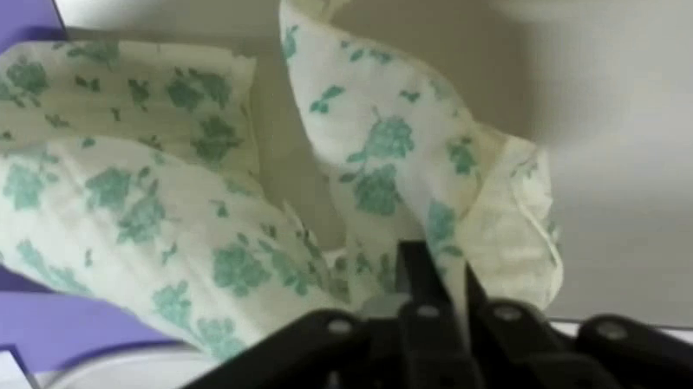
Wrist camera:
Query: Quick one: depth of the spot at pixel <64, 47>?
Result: It's roughly 23.3 cm from the lens.
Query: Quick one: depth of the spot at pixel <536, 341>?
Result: It's roughly 11.8 cm from the lens.
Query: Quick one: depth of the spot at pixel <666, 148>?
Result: It's roughly 30.3 cm from the lens.
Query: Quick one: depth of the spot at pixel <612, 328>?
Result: It's roughly 12.2 cm from the lens.
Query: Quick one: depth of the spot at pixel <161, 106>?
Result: It's roughly 24.1 cm from the lens.
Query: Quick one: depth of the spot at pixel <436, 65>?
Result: It's roughly 26.6 cm from the lens.
